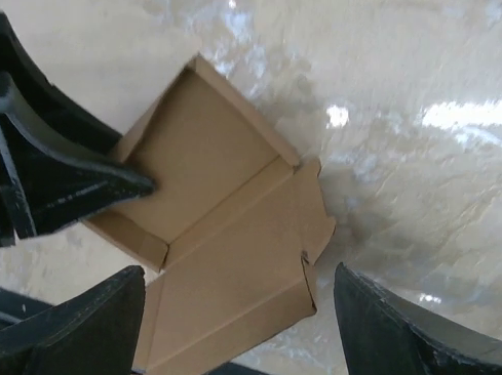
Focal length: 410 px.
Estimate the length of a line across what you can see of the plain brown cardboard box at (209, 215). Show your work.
True size ≈ 14.5 cm
Endpoints: (181, 72), (237, 354)
Apparent size = √((237 - 181)² + (354 - 72)²) = 288 px
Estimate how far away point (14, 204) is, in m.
0.208
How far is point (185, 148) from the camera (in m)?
0.251
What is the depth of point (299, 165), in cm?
25.2
